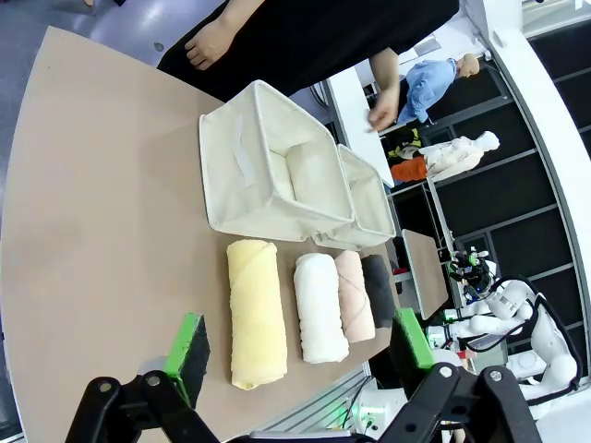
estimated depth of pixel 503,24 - 3.1 metres
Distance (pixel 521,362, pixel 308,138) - 4.3 metres
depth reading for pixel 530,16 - 2.9 metres
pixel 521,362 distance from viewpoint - 3.3 metres
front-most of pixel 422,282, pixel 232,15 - pixel 232,15
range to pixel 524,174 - 3.4 metres
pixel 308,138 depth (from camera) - 0.7 metres
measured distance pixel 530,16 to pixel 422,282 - 3.9 metres
